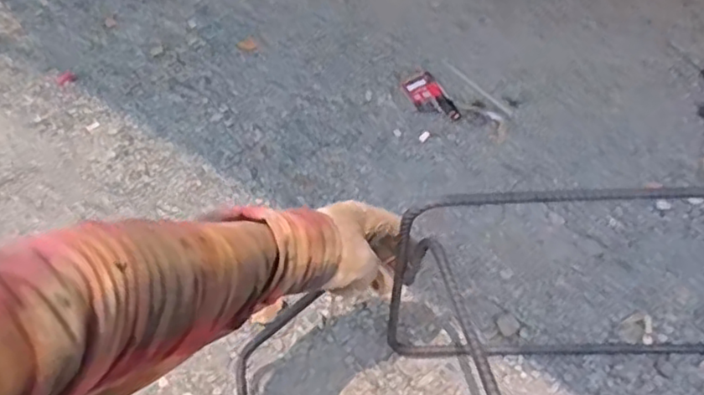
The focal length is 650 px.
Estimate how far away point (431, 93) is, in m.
1.034
